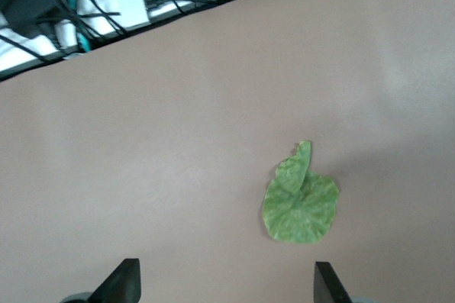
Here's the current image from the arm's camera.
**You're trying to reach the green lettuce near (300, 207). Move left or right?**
right

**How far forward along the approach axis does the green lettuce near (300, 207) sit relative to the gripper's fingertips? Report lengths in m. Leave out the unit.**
0.266

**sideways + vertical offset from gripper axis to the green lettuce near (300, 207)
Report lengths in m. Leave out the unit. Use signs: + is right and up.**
(0.088, -0.023)

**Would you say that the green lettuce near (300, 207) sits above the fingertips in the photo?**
yes

